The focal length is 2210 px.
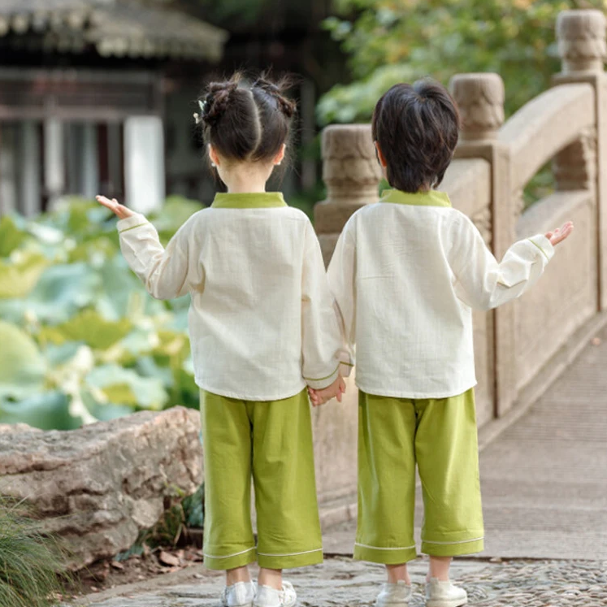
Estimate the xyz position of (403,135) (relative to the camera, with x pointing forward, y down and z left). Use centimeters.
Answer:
(566, -43, -26)

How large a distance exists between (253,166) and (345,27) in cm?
1519

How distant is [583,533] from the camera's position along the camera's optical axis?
766cm

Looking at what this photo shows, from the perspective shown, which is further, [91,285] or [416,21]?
[416,21]

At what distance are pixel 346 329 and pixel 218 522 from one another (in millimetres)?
613

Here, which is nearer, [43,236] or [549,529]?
[549,529]

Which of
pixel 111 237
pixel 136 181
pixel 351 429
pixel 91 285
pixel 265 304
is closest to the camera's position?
pixel 265 304

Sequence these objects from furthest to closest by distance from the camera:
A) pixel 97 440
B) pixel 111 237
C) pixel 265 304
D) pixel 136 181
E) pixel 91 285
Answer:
1. pixel 136 181
2. pixel 111 237
3. pixel 91 285
4. pixel 97 440
5. pixel 265 304

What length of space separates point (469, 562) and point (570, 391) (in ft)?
12.1

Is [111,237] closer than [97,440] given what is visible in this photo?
No

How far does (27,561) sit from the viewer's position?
557cm

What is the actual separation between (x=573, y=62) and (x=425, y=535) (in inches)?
269

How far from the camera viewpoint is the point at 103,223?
23.7 metres

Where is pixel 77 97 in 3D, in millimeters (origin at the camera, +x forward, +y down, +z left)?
(27883, -2592, 2848)

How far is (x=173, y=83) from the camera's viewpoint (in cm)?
3199

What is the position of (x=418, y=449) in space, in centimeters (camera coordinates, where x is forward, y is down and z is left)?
(580, 38, -30)

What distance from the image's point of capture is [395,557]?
226 inches

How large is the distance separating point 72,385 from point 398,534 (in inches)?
224

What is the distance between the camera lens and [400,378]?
18.7ft

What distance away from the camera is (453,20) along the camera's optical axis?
18913mm

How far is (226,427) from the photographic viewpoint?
5811mm

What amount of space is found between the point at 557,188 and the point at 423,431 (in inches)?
256

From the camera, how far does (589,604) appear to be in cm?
581
